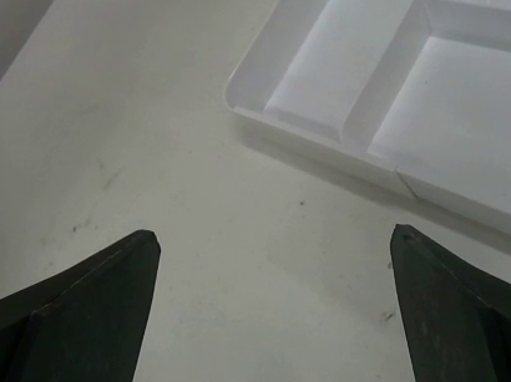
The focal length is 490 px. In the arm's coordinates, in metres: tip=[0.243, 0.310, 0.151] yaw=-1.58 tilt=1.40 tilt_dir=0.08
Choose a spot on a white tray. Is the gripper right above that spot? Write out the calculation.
White tray: at (477, 55)
Where the gripper would land: (403, 319)
Offset right in the picture ≈ 0.066 m
Offset up in the picture ≈ 0.141 m
Picture right, in the arm's axes = (cos(yaw), sin(yaw)) = (cos(-1.58), sin(-1.58)) = (-0.009, -1.000)
Picture up, in the arm's axes = (-sin(yaw), cos(yaw)) = (1.000, -0.009)
Move = offset right · picture right + offset up · picture up = 0.066 · (-0.009, -1.000) + 0.141 · (1.000, -0.009) = (0.140, -0.067) m
New position = tip + move = (0.243, 0.310) + (0.140, -0.067) = (0.383, 0.243) m
Length of the move = √(0.140² + (-0.067)²) = 0.155 m
Lined up (within 0.02 m)? 0.155 ≥ 0.02, so no
